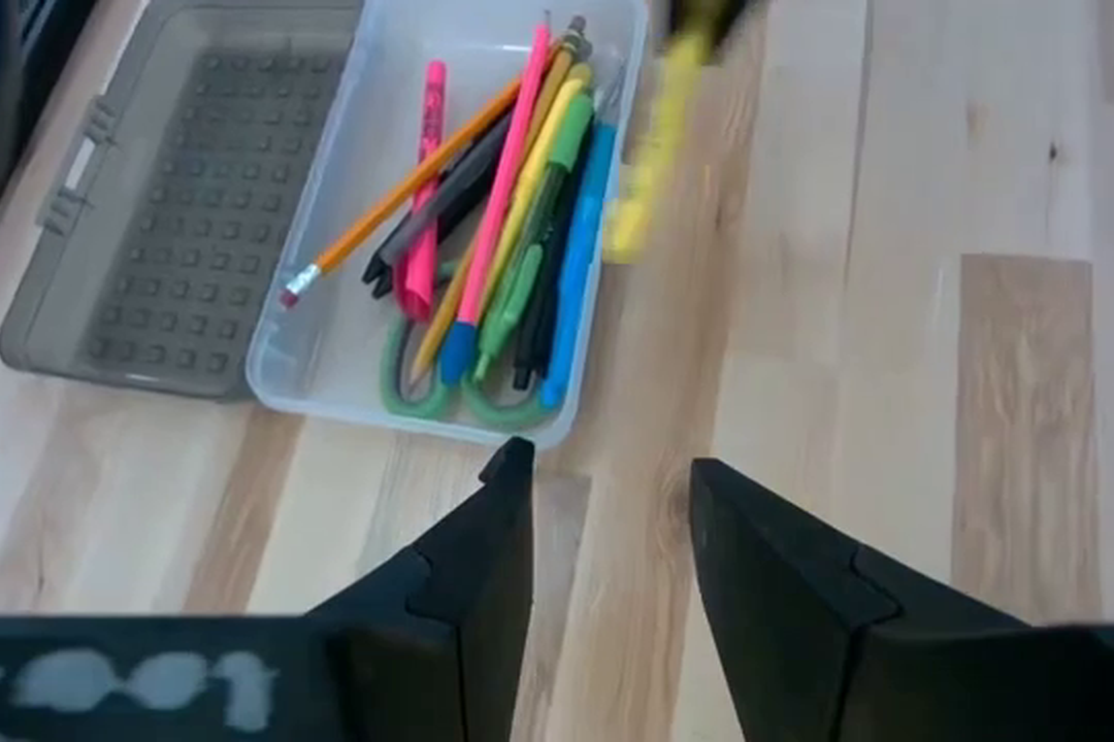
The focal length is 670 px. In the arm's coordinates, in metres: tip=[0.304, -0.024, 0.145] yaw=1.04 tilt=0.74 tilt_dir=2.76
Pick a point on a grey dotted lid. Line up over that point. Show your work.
Grey dotted lid: at (172, 217)
Where the gripper would land: (643, 579)
Offset right in the image ≈ -0.229 m
Offset up in the image ≈ 0.180 m
Image right, in the arm's axes = (cos(yaw), sin(yaw)) = (cos(1.04), sin(1.04)) = (0.506, 0.862)
Image up, in the arm's axes = (-sin(yaw), cos(yaw)) = (-0.862, 0.506)
Move = offset right × image right + offset up × image up = -0.229 × (0.506, 0.862) + 0.180 × (-0.862, 0.506) = (-0.271, -0.106) m
Target = tip + move = (0.304, -0.024) + (-0.271, -0.106) = (0.033, -0.130) m
Length of the move = √((-0.271)² + (-0.106)²) = 0.291 m
Lined up before moving (within 0.02 m)? 0.291 ≥ 0.02, so no
